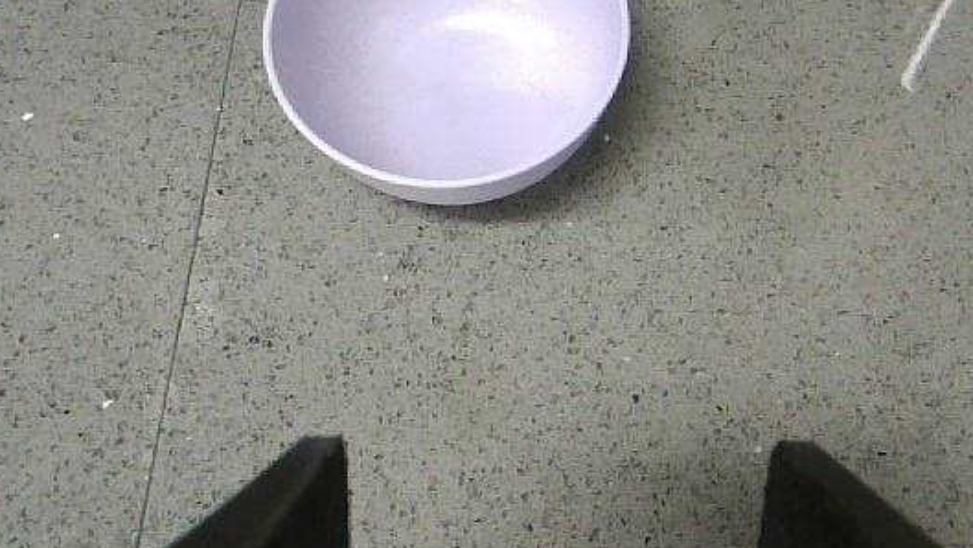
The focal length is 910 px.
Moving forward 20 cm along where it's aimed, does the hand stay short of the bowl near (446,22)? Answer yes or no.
yes
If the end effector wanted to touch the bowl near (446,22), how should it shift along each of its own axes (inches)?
The TCP reaches the bowl near (446,22) after a tool-frame translation of 1.8 in left, 1.3 in up and 11.6 in forward.
